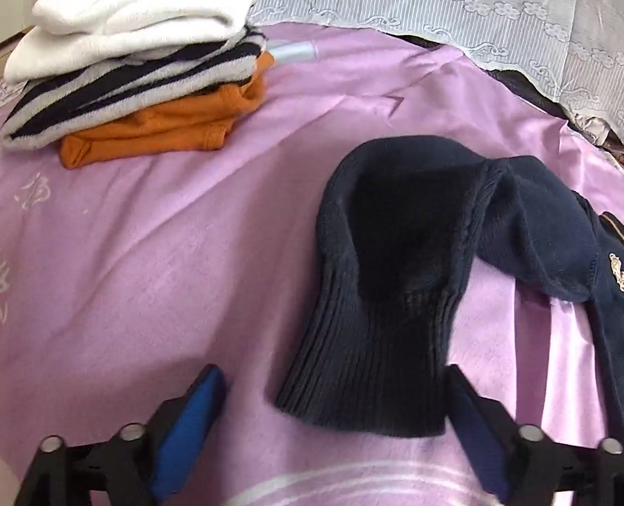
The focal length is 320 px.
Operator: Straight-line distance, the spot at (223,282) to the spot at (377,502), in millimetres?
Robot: 105 millimetres
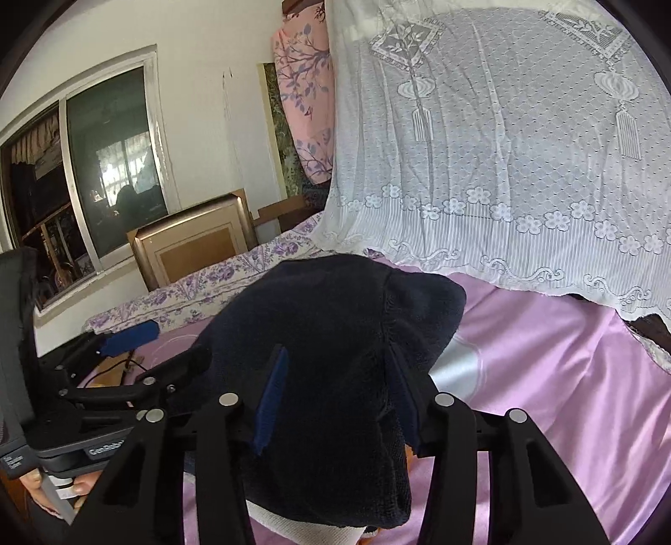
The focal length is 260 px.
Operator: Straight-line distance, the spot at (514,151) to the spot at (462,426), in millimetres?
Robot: 496 millimetres
